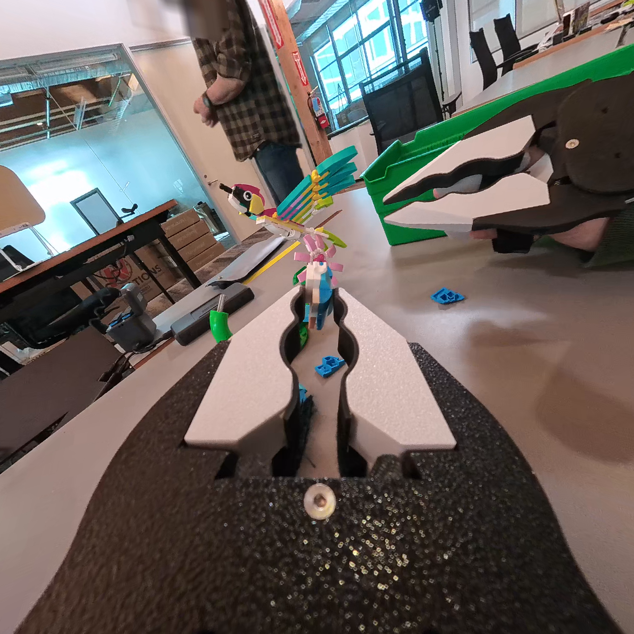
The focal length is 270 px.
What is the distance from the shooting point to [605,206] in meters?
0.150

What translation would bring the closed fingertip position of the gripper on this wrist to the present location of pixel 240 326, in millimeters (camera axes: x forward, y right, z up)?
(215, -106, -28)

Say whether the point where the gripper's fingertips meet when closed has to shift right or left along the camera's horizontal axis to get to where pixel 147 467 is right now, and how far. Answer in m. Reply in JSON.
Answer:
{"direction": "left", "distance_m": 0.037}

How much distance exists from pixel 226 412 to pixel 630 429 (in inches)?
7.13

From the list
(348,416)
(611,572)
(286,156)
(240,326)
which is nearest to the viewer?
(348,416)

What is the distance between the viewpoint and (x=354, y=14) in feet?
14.842

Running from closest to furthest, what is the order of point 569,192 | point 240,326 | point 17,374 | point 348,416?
point 348,416 < point 569,192 < point 240,326 < point 17,374

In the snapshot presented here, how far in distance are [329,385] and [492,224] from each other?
6.41 inches

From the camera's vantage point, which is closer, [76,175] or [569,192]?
[569,192]

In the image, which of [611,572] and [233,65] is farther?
[233,65]

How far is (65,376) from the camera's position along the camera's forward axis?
42.1 centimetres

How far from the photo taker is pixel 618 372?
0.145 m

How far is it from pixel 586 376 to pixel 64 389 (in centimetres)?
61.4

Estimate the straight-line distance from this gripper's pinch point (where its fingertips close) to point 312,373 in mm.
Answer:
109

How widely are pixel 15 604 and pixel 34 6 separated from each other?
4.509 m

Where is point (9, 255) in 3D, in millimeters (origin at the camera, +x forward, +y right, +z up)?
(1866, -2160, 430)

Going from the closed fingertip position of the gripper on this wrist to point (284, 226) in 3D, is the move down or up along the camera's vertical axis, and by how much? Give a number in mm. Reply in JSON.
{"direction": "up", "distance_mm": 76}

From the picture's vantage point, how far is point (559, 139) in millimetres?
163

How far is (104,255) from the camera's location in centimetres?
135.2

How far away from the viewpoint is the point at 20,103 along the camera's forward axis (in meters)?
2.603

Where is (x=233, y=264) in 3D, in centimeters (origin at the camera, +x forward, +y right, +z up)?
(57.6, -18.0, 11.3)

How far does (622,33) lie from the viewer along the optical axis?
4.182ft

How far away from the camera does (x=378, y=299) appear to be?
0.289 meters

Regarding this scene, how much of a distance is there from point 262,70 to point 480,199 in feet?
5.389

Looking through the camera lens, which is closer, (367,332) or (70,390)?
(367,332)

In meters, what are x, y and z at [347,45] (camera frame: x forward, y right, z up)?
(4.831, 0.549, 4.933)

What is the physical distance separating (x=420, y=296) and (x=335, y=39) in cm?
682.9
